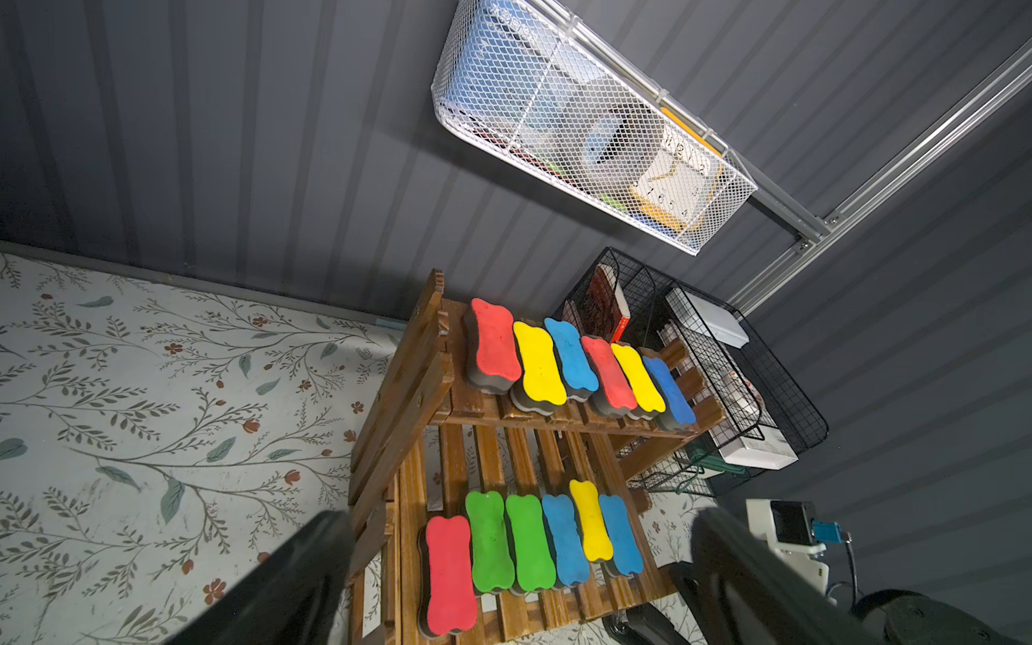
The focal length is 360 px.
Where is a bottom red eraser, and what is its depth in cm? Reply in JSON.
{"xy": [453, 601], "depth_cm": 25.3}
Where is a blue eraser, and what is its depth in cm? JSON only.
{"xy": [557, 504], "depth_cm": 34.6}
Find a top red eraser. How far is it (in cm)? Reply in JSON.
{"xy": [496, 348], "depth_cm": 25.9}
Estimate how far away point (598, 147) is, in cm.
37.7
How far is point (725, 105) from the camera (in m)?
0.498
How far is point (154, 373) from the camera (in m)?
0.397
